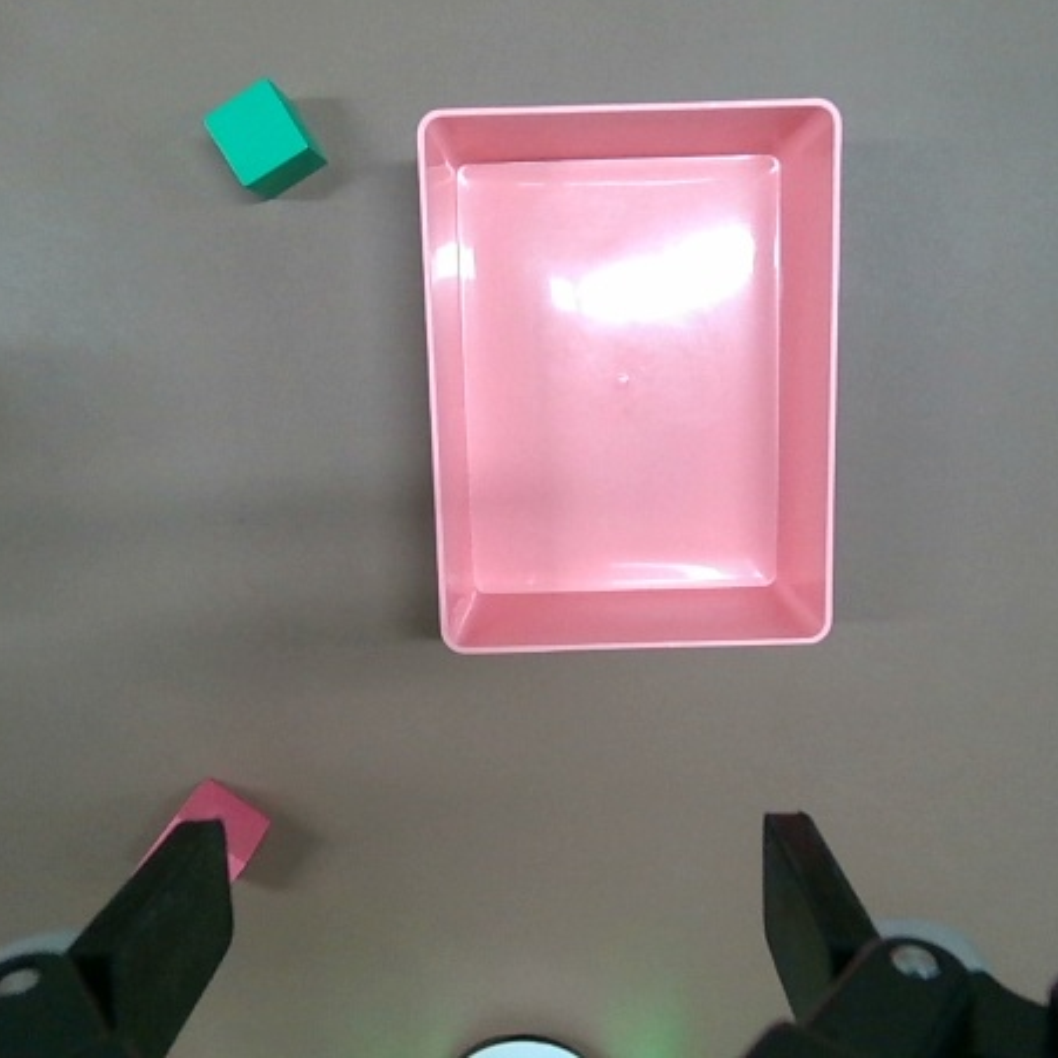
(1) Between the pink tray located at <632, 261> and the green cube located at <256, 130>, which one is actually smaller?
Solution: green cube
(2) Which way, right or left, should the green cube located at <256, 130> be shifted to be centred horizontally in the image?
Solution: right
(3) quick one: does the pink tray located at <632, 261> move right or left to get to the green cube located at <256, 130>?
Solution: left
